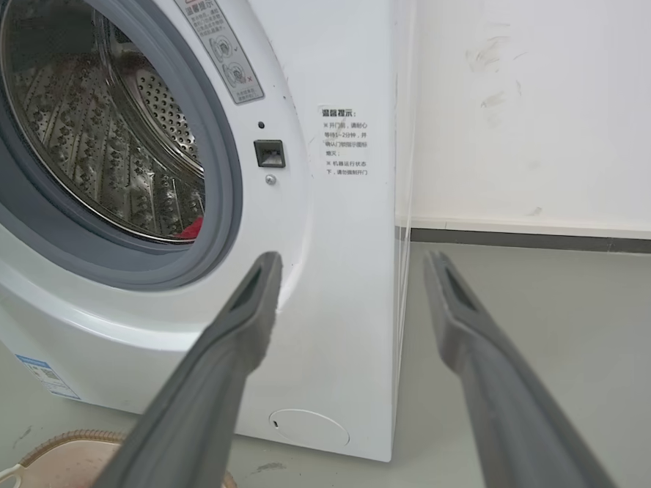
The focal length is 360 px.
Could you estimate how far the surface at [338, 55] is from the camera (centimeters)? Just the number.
21.5
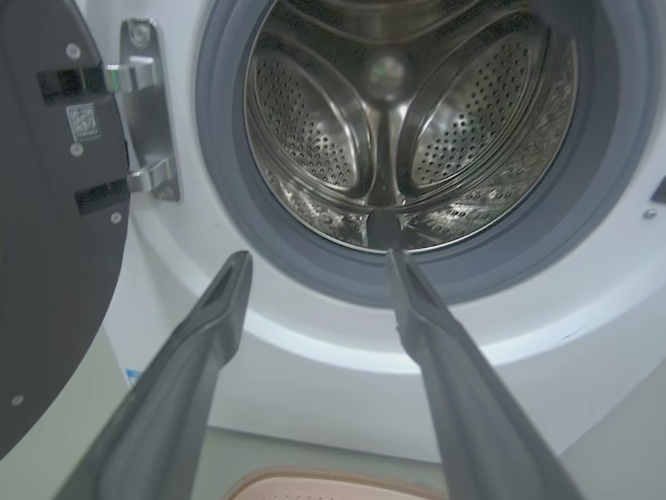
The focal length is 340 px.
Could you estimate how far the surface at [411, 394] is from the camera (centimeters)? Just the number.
41.4
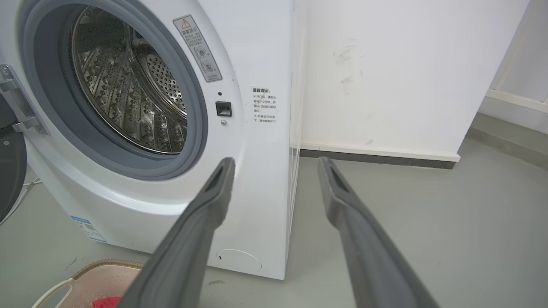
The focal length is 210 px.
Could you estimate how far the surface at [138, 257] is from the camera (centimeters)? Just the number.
60.1
